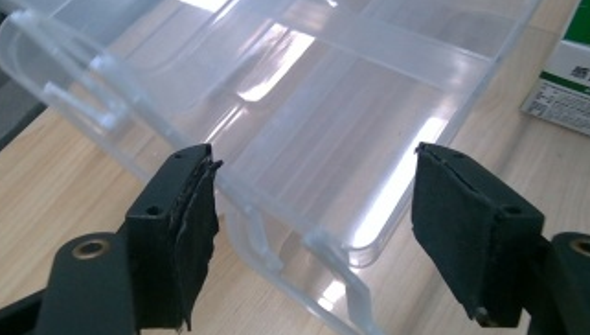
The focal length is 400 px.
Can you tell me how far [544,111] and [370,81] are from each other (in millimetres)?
129

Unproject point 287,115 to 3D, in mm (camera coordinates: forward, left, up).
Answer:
(334, 7, 44)

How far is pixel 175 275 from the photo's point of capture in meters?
0.074

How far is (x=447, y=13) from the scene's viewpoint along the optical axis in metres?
0.361

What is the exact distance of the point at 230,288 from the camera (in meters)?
0.287

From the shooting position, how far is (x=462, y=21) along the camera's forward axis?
0.356 m

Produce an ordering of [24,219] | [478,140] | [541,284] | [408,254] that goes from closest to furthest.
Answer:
[541,284] → [408,254] → [478,140] → [24,219]

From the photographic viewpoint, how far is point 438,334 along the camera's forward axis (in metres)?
0.254

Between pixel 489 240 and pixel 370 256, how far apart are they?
0.211m

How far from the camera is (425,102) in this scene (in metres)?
0.324

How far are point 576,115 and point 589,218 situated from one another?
71mm

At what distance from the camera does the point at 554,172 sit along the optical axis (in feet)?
0.949

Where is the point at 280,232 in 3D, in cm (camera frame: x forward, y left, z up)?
(29.8, 1.1, -4.8)

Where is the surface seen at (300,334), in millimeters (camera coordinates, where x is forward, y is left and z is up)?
(266, -3, -109)

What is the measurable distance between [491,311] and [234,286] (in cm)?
23.0

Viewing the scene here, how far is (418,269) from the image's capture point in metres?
0.272

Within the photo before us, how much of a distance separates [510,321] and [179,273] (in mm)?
64

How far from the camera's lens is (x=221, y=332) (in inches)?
10.77

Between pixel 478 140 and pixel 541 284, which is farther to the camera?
pixel 478 140

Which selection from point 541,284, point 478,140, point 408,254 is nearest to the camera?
point 541,284

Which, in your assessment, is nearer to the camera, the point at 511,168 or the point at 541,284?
the point at 541,284

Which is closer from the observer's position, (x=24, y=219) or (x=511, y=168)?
(x=511, y=168)

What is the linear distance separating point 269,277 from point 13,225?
0.236 metres
